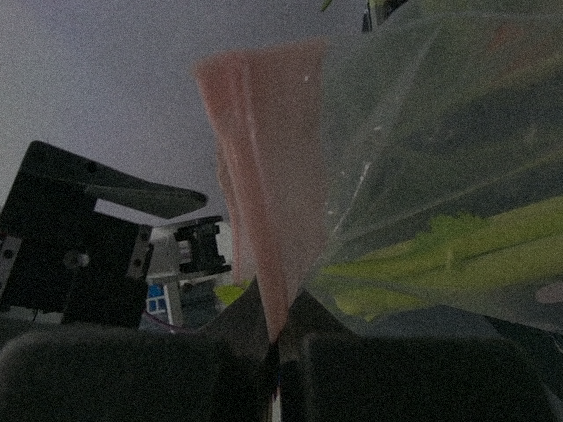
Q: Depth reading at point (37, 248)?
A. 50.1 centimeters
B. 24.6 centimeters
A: B.
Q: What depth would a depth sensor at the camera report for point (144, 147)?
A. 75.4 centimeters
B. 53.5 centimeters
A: A.
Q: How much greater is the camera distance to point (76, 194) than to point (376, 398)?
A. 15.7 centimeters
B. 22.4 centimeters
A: B.
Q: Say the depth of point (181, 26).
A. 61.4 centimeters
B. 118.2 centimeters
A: A.
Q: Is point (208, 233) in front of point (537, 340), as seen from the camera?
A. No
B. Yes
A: A.
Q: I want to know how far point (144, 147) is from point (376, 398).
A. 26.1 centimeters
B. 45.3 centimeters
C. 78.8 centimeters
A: C.
